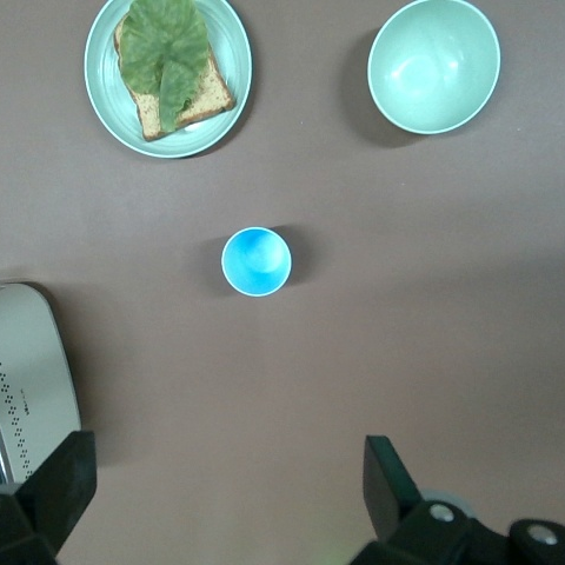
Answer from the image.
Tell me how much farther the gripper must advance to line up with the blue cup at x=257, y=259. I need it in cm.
42.3
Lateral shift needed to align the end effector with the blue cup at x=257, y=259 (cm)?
0.7 right
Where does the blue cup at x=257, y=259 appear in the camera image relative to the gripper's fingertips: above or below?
above
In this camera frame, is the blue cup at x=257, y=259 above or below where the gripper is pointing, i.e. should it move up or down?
up
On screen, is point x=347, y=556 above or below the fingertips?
below
